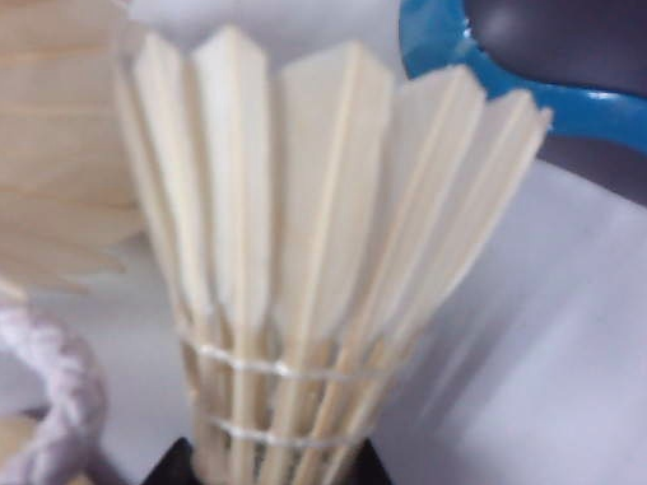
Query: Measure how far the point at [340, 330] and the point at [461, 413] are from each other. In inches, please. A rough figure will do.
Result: About 2 inches.
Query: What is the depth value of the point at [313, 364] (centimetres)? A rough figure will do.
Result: About 7 centimetres.
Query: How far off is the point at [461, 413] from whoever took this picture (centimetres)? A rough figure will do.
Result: About 11 centimetres.
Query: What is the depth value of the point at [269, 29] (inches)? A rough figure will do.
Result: About 5 inches.
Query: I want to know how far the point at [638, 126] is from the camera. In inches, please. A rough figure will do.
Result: About 4 inches.
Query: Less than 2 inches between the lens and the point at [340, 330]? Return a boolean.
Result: False
